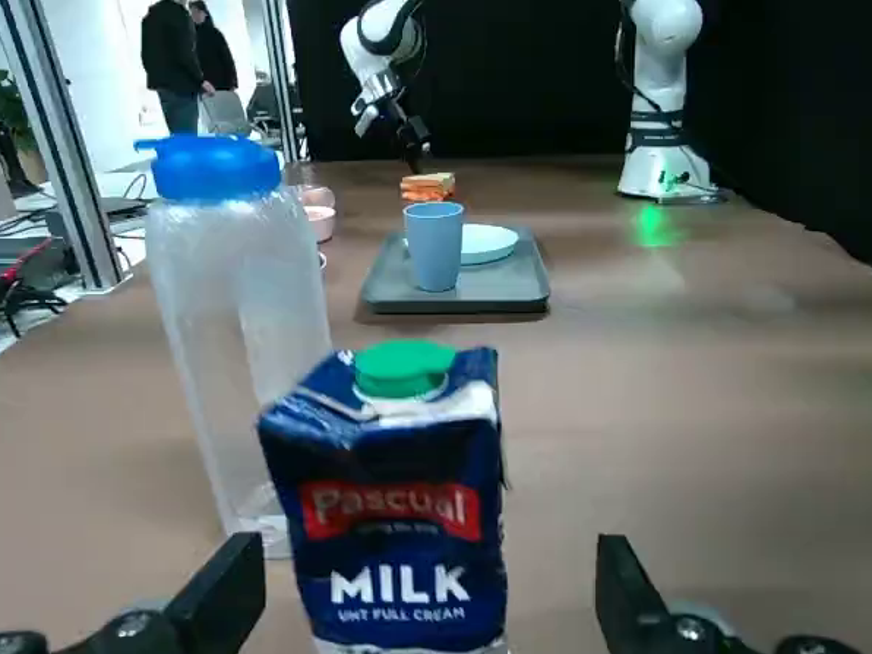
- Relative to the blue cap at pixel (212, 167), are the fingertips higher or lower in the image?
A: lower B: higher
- A
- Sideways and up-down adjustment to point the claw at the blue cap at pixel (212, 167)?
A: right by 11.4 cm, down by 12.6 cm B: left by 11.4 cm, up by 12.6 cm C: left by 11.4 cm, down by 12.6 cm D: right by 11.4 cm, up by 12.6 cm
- B
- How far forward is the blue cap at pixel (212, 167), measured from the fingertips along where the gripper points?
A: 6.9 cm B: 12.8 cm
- B
